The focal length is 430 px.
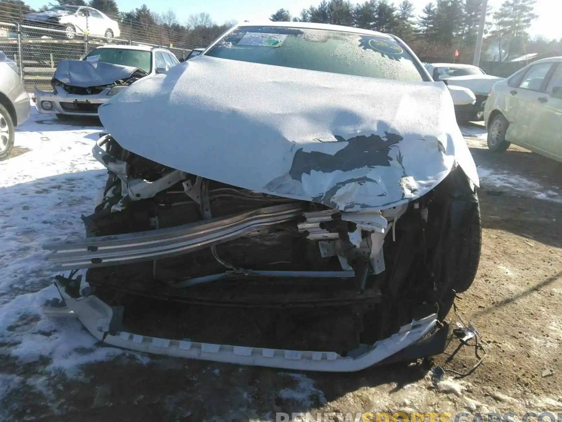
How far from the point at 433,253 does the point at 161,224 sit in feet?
5.04

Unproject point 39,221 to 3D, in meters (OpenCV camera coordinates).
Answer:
(-2.05, 0.09, 3.68)

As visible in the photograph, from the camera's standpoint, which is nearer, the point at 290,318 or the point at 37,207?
the point at 290,318

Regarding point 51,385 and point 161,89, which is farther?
point 161,89

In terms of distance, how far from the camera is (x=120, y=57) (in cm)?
880

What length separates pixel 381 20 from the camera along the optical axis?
45152 mm

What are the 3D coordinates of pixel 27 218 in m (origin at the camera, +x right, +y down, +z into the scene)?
(-2.18, 0.07, 3.73)

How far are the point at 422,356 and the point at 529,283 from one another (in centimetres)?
154

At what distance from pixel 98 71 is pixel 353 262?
6.76 m

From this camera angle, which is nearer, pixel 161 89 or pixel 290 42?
pixel 161 89

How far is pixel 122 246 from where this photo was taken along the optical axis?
81.4 inches

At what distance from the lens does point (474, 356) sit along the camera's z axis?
2.38 meters

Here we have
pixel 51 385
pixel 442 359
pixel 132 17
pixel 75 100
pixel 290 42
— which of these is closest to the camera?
pixel 51 385

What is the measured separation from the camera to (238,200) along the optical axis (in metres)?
2.27

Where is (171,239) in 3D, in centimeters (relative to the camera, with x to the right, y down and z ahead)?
(-53, 14, 208)

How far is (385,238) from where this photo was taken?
2.41m

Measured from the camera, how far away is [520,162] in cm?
714

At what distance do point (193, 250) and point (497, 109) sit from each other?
7.02 meters

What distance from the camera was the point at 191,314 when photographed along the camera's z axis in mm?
2376

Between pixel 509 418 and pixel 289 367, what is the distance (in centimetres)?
104

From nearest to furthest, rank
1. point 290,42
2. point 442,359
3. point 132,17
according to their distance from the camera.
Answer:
1. point 442,359
2. point 290,42
3. point 132,17

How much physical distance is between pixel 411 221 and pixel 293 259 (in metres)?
0.68

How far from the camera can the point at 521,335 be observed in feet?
8.59
